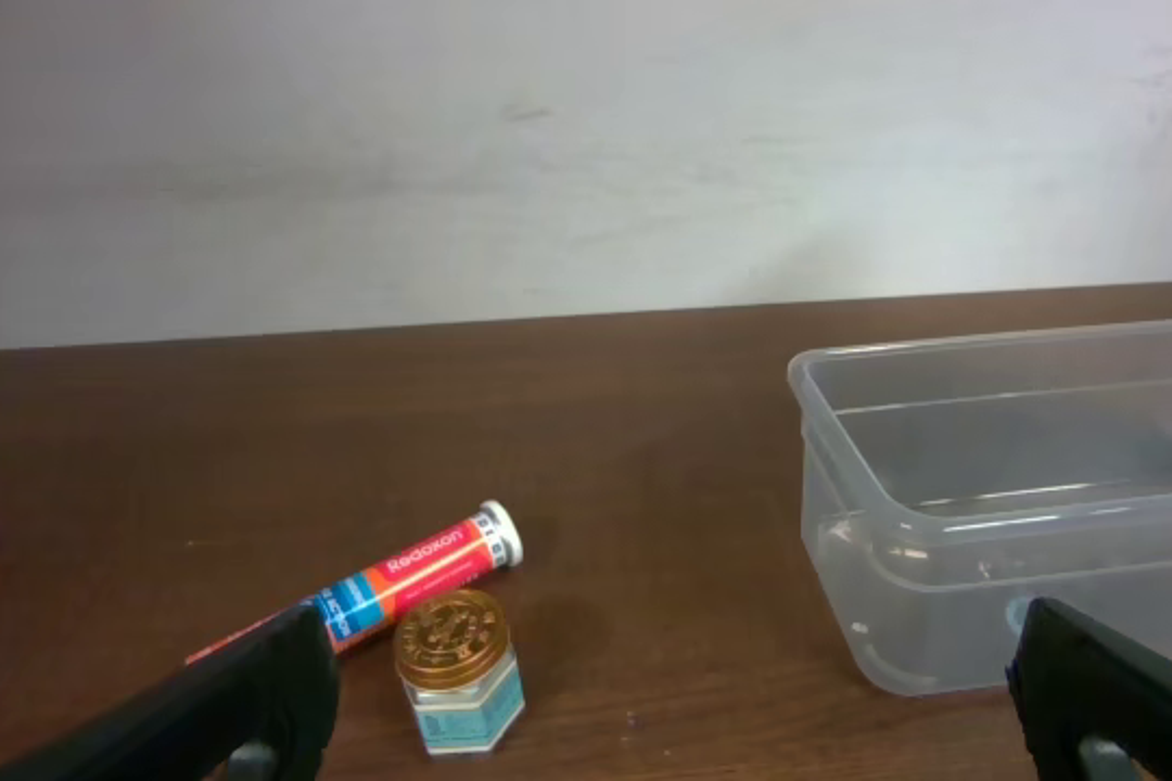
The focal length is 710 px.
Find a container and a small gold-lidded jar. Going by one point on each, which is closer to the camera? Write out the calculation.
Container: pixel (1023, 456), depth ≈ 37.5 cm
Small gold-lidded jar: pixel (454, 654), depth ≈ 25.6 cm
Comparison: 25.6 < 37.5
Answer: small gold-lidded jar
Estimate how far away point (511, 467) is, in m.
0.427
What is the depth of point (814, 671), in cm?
29.4
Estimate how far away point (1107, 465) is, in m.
0.385
